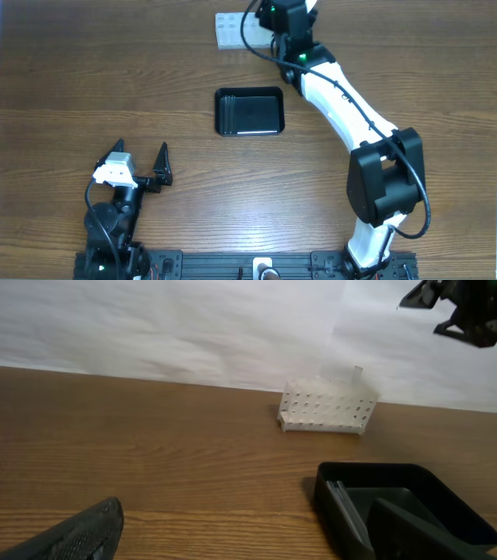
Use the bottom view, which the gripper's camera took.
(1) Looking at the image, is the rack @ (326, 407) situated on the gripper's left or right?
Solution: Right for the rack @ (326, 407).
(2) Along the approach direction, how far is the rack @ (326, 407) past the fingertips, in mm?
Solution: Still 387mm.
